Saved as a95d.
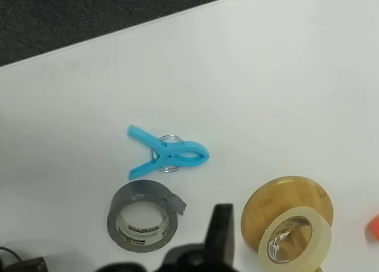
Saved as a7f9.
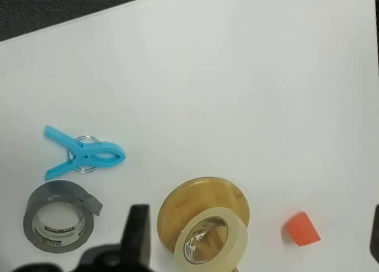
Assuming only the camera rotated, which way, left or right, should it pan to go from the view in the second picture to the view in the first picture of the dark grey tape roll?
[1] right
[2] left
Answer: 2
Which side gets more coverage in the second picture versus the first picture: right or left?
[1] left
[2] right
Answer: 2
